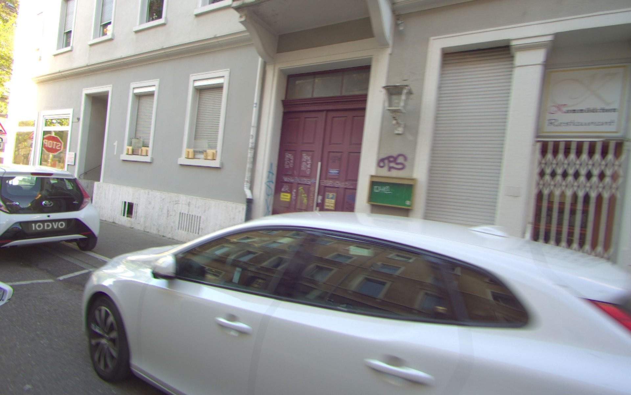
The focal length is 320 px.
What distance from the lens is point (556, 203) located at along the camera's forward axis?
16.6ft

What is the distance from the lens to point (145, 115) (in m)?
9.09

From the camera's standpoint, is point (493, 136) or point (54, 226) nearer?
point (493, 136)

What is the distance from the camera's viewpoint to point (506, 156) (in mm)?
4422

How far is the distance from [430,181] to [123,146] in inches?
339

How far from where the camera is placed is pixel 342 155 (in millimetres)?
6037

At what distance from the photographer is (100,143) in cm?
1118

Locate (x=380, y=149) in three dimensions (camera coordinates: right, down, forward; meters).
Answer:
(1.05, -0.90, 5.32)

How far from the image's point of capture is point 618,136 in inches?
164

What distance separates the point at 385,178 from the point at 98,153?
10.6 metres

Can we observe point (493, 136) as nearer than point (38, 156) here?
Yes

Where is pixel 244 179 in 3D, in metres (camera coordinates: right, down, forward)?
(-1.53, -0.55, 6.85)

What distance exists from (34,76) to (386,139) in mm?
14936

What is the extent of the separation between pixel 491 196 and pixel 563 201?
53.7 inches

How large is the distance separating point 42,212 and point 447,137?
21.3 feet

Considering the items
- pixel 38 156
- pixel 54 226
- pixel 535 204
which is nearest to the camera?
pixel 535 204

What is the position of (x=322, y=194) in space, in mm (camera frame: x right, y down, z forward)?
(101, -227, 6252)

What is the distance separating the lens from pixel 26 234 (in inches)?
199

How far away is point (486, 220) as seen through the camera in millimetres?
4677

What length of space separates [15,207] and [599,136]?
8409mm

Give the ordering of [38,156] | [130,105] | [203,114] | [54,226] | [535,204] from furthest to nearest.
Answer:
[38,156]
[130,105]
[203,114]
[54,226]
[535,204]

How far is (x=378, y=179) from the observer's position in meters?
5.24

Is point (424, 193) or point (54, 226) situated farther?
point (54, 226)
